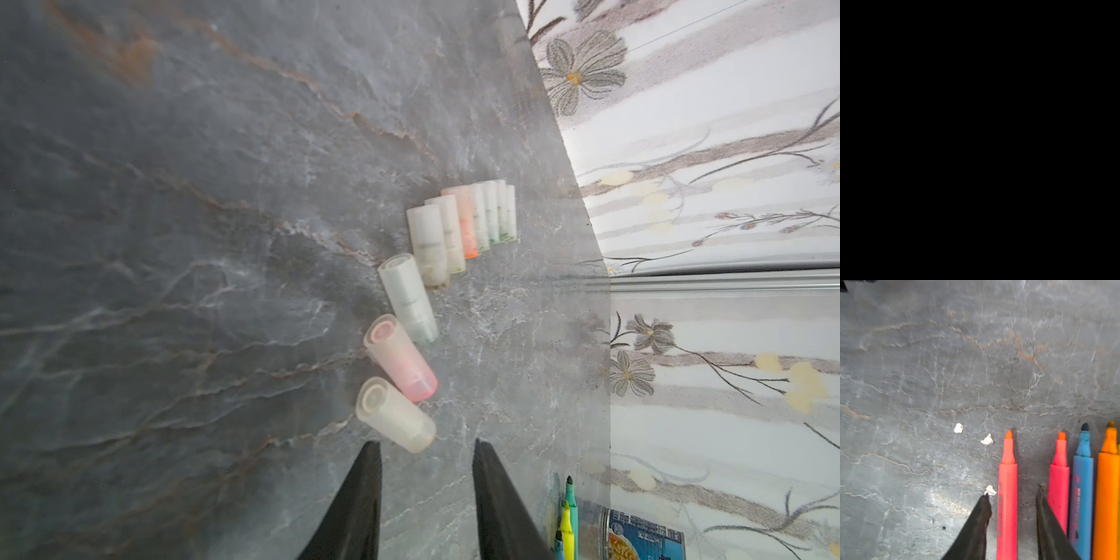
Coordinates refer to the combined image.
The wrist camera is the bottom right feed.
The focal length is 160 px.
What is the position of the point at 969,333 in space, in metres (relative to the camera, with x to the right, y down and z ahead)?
(-0.010, -0.085, 0.168)

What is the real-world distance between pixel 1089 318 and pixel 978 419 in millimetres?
144

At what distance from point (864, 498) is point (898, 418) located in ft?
0.24

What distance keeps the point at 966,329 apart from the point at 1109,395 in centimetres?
15.3

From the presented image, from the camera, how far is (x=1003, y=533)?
11.9 cm

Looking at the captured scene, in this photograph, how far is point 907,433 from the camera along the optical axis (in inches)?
6.63

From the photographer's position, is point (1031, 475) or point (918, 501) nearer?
point (1031, 475)

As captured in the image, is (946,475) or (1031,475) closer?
(1031,475)

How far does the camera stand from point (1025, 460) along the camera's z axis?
13.4 centimetres

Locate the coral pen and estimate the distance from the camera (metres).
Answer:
(1008, 474), 0.122 metres

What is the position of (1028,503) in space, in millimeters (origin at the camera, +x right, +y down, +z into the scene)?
(41, 65, 129)

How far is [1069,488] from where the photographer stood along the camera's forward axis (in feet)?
0.40

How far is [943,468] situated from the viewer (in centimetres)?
15.3

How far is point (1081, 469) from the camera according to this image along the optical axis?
11.1cm

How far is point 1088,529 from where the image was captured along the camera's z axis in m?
0.10

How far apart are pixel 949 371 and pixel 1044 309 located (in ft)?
0.38

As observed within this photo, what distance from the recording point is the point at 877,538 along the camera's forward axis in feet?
0.53

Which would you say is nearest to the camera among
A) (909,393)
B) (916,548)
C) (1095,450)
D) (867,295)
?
(1095,450)
